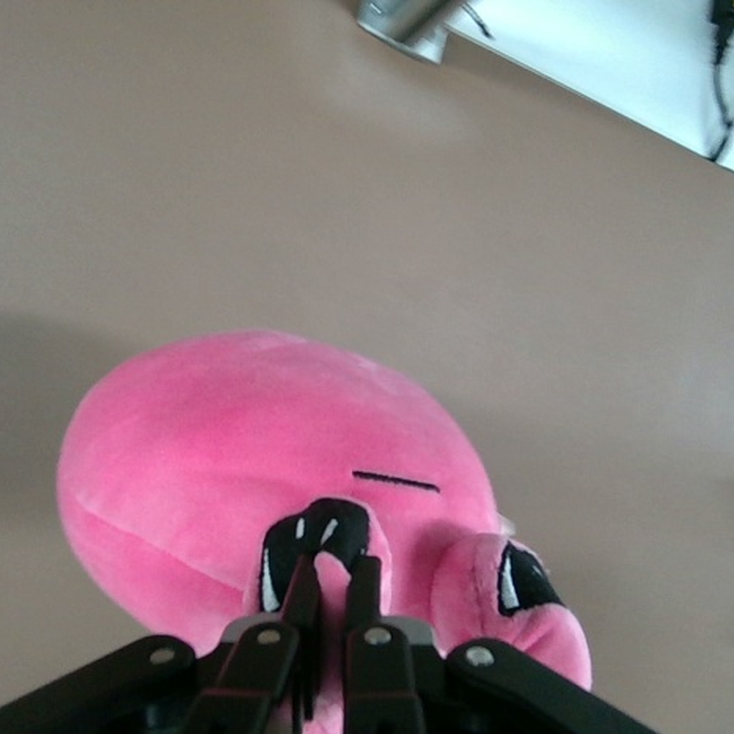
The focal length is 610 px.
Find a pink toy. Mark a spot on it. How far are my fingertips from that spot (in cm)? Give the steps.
Where the fingertips would meet: pixel (337, 614), depth ≈ 16.4 cm
Pink toy: pixel (225, 455), depth ≈ 19.3 cm
Forward = object depth - fingertip depth = 19.3 - 16.4 = 2.9 cm
Right of the fingertips ≈ -3.7 cm
Down from the fingertips ≈ -4.0 cm
Straight-line distance = √(forward² + right² + down²) = √(2.9² + (-3.7)² + (-4.0)²) = 6.2 cm
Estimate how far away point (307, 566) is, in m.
0.15
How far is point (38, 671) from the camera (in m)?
0.51
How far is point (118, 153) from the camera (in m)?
0.48
